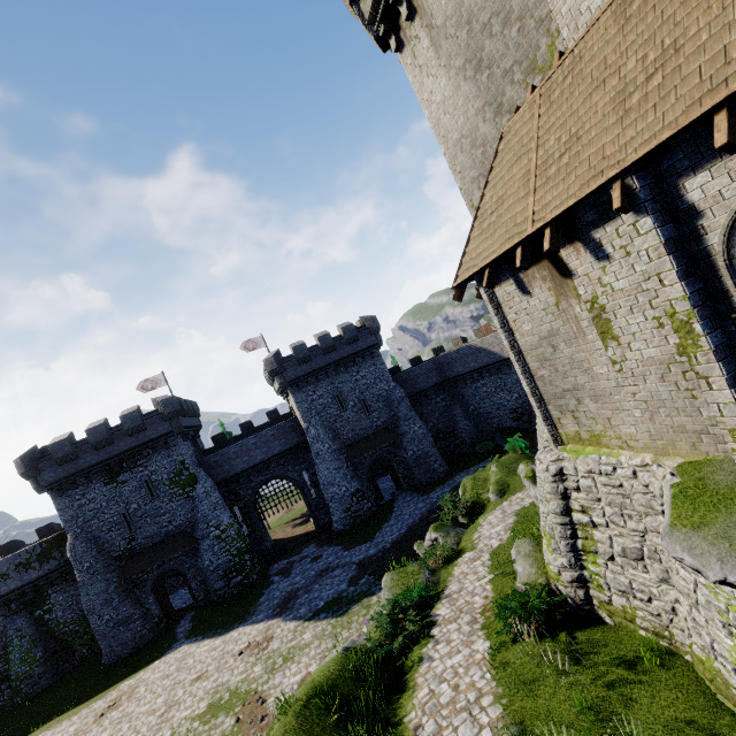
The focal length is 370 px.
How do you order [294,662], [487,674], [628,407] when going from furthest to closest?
[294,662], [487,674], [628,407]

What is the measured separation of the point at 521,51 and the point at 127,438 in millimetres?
34215

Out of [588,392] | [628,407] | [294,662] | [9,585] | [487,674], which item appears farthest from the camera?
[9,585]

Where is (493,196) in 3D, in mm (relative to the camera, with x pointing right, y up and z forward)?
(3441, 4697, 10055)

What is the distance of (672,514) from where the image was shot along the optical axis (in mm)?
6273

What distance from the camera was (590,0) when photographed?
848 cm

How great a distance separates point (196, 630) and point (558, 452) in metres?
29.2

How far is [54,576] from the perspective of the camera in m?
30.1

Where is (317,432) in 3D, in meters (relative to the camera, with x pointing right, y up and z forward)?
(-4.63, -6.01, 34.06)

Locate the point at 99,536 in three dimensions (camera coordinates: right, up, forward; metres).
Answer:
(-21.15, -13.27, 28.98)

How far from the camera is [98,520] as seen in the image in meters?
29.1

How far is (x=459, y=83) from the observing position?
1264cm

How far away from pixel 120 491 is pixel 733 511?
3602 cm

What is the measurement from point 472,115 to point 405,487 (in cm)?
3088

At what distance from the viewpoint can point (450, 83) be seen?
12984mm

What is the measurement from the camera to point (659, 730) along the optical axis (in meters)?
7.09

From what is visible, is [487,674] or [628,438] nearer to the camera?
[628,438]

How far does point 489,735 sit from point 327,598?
16.2 m

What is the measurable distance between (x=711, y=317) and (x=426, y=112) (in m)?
13.0

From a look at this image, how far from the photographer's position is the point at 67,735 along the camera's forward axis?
20.6m

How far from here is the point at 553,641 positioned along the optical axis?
9.85 meters

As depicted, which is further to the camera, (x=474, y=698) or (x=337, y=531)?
(x=337, y=531)

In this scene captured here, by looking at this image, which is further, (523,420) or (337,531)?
(523,420)
